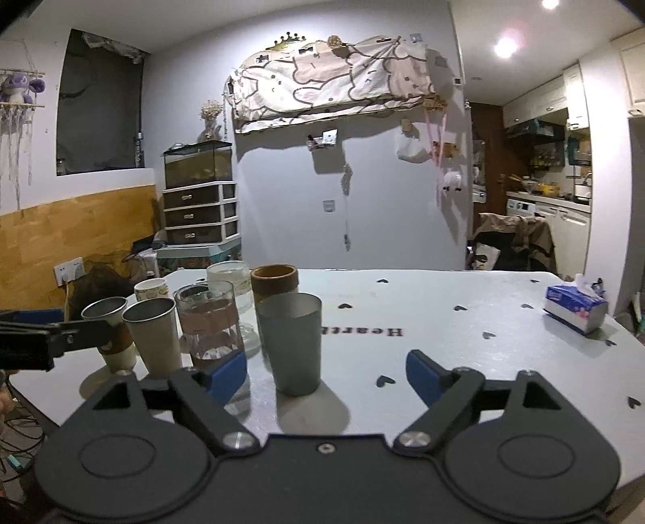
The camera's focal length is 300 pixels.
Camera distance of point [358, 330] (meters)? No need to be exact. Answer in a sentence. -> Point [358, 330] lies at roughly 0.50 m from the camera.
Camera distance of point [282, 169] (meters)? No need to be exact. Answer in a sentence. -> Point [282, 169] lies at roughly 1.35 m from the camera.
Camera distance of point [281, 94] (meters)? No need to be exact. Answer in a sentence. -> Point [281, 94] lies at roughly 1.19 m from the camera.
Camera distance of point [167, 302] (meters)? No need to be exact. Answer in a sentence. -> Point [167, 302] lies at roughly 0.38 m from the camera.
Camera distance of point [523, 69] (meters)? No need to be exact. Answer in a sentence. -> Point [523, 69] lies at roughly 1.54 m from the camera.
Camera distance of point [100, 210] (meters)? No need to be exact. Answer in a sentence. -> Point [100, 210] lies at roughly 1.10 m from the camera.
